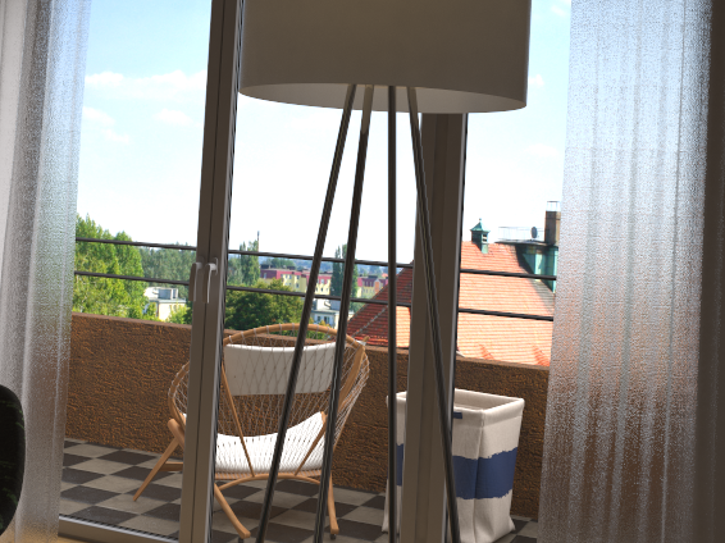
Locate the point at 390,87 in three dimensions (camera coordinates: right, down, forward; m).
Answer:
(0.05, -0.30, 1.85)

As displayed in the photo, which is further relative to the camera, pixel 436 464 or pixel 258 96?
pixel 436 464

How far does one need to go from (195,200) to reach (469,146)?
1.00 m

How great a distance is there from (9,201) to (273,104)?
98 cm

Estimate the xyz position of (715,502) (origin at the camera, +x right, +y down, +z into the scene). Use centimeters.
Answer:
(90, 59, 309)

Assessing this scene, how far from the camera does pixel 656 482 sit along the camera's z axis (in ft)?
10.5

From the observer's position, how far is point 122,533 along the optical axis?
4092 millimetres

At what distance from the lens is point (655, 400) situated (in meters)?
3.20

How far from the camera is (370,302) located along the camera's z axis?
147 inches

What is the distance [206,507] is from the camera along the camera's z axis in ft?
13.0

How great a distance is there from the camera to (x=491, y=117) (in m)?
3.58

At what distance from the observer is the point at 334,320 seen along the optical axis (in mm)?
3790

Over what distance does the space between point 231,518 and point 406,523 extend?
63cm

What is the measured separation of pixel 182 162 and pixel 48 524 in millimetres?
1309

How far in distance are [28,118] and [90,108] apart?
0.31 meters

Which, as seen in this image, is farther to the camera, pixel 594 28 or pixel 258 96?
pixel 594 28

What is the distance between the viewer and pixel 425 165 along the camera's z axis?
365 cm

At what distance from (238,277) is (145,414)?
61 centimetres

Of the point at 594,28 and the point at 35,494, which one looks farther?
the point at 35,494

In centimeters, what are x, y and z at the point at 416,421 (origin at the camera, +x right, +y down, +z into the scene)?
(17, 47, 369)

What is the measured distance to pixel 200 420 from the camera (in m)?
3.97

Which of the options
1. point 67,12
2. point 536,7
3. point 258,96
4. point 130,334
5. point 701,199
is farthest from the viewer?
point 130,334

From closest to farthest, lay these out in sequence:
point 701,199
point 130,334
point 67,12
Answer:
point 701,199 → point 67,12 → point 130,334
